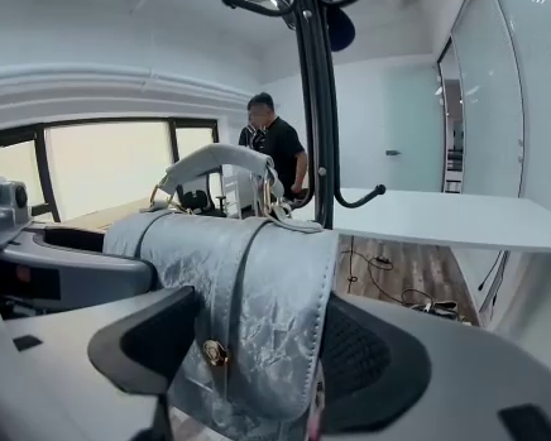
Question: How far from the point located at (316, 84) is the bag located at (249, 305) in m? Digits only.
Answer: 0.29

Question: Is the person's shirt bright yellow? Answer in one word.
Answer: No

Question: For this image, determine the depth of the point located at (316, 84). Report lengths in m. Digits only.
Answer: 0.24

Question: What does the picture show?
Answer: A gripper is holding a light grey handbag in a white room, with a person in a dark shirt standing in the background.

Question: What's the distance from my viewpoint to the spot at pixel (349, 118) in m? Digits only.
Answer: 2.64

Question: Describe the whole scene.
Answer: A gripper with black pads holds a pale grey handbag with a top handle and a gold-coloured clasp. Behind it is a black rack-like stand with curved hooks, and a person in a dark shirt stands near a white table. The room has white walls, bright window panels, a wood-look floor and some cables on the floor.

